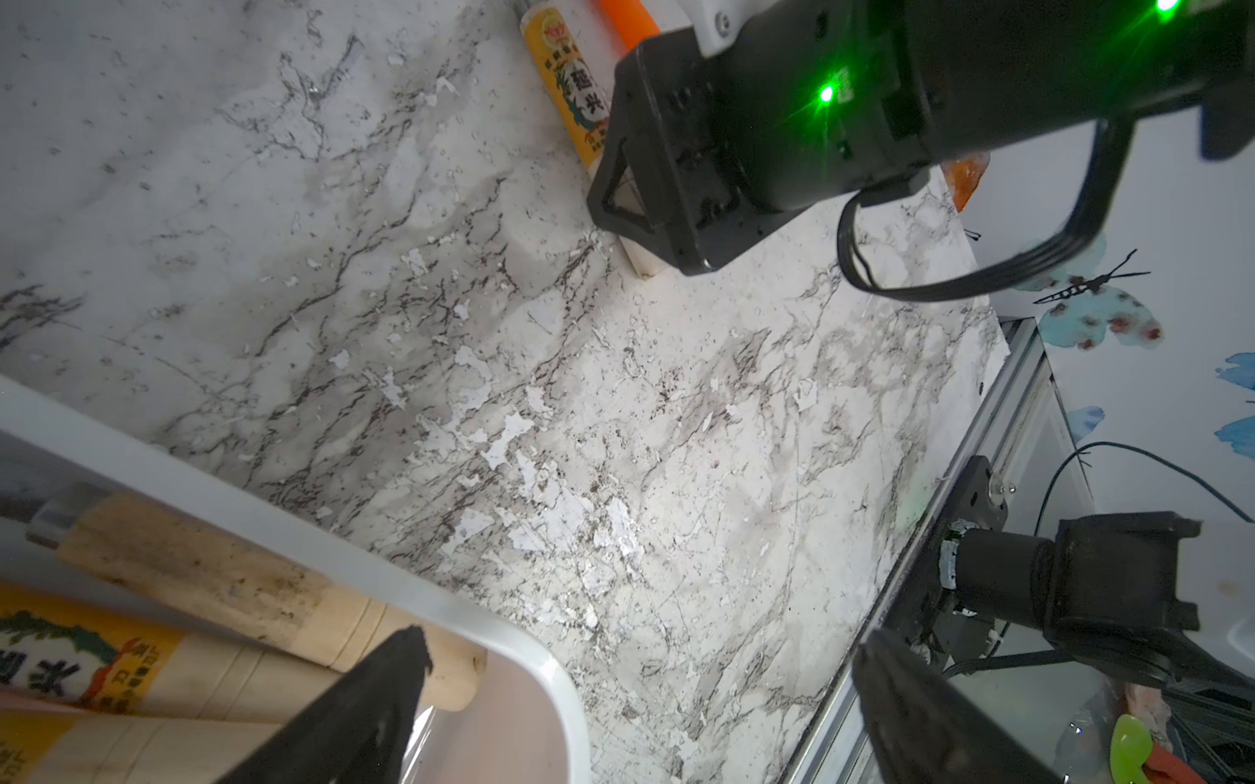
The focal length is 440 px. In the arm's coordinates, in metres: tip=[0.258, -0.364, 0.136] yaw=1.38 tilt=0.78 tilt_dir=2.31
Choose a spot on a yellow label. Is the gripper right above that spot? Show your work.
Yellow label: pixel (577, 96)
Spot straight below the gripper: (494, 550)
Offset right in the image ≈ 0.025 m
Offset up in the image ≈ 0.202 m
Image right, in the arm's axes = (cos(yaw), sin(yaw)) = (cos(1.38), sin(1.38)) = (0.190, 0.982)
Image up, in the arm's axes = (-sin(yaw), cos(yaw)) = (-0.982, 0.190)
Move = offset right * image right + offset up * image up = 0.025 * (0.190, 0.982) + 0.202 * (-0.982, 0.190) = (-0.194, 0.063) m
Target = tip + move = (0.258, -0.364) + (-0.194, 0.063) = (0.064, -0.301) m
Distance to move = sqrt((-0.194)^2 + 0.063^2) = 0.204 m
Lined up (within 0.02 m)? 0.204 >= 0.02, so no
